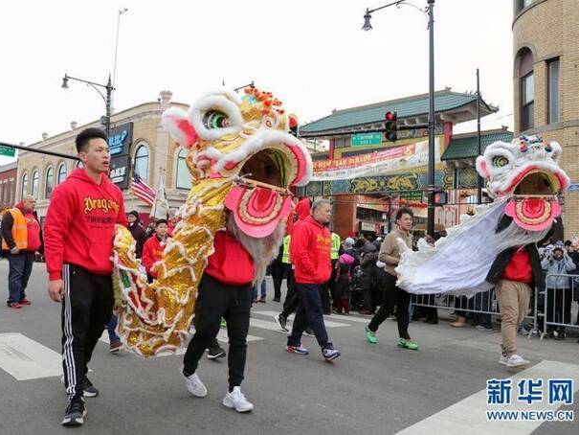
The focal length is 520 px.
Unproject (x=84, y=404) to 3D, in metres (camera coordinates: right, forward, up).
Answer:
(-1.45, 3.65, -1.32)

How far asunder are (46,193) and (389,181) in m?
29.4

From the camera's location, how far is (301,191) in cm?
2533

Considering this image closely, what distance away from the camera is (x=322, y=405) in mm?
4021

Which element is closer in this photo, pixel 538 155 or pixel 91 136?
pixel 91 136

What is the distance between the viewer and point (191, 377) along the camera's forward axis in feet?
13.1

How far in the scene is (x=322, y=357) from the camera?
18.9 feet

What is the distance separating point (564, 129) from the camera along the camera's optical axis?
14.1 metres

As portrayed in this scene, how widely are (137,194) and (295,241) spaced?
1346cm

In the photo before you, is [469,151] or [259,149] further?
[469,151]

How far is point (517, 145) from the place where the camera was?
601cm

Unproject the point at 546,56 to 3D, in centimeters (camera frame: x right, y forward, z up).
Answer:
(728, 1462, 456)

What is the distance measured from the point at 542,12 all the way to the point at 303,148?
14.0 m

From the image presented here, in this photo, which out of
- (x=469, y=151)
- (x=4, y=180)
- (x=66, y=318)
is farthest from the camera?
(x=4, y=180)

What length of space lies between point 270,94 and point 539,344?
5.73m

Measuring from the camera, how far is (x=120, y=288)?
3.57 metres

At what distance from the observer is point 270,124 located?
393cm

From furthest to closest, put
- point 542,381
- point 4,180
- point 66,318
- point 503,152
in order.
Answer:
point 4,180
point 503,152
point 542,381
point 66,318

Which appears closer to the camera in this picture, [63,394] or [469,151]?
[63,394]

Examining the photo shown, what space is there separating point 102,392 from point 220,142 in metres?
2.17

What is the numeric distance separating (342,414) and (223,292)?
50.0 inches

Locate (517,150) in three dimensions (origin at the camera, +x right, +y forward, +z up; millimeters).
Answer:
(2627, 5965, 767)

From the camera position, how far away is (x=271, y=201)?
3.93 m
